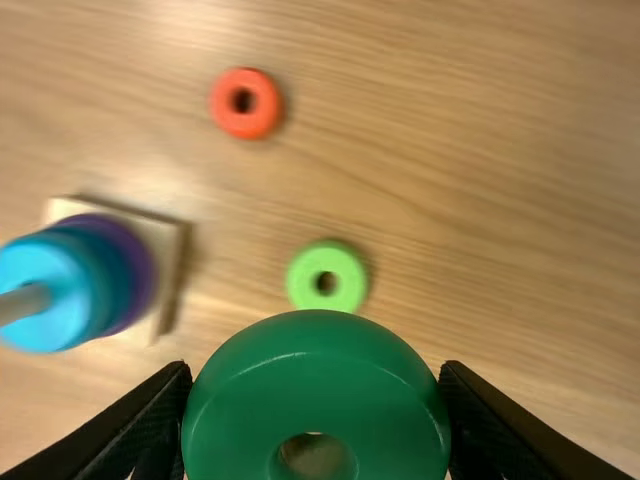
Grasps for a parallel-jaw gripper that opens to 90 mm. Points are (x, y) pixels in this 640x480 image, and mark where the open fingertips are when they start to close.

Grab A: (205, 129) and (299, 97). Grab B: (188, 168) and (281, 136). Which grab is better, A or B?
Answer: A

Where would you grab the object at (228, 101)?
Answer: [[214, 142], [287, 75]]

